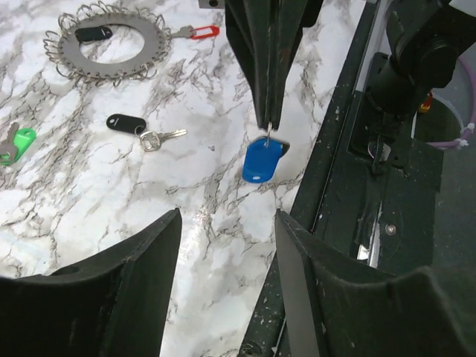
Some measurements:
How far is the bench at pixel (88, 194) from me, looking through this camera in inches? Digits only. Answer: 11.6
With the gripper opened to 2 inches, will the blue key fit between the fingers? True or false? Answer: true
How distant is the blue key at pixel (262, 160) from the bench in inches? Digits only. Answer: 8.0
